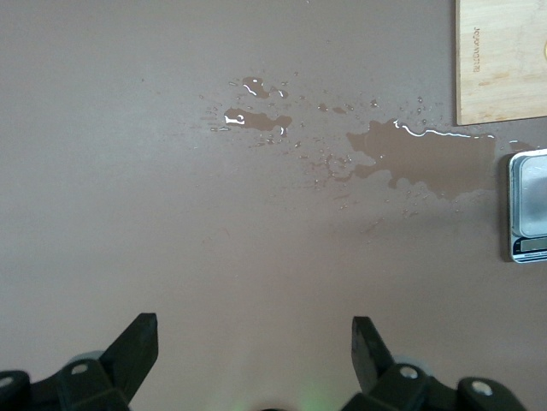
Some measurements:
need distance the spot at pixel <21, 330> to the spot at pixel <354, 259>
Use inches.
roughly 27.4 inches
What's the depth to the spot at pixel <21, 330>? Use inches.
roughly 26.8 inches
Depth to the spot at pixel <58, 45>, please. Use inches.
roughly 22.7 inches
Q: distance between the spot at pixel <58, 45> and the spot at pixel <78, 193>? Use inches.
roughly 10.2 inches
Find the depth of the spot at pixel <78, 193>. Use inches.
roughly 24.6 inches
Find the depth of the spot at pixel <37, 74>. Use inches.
roughly 23.0 inches
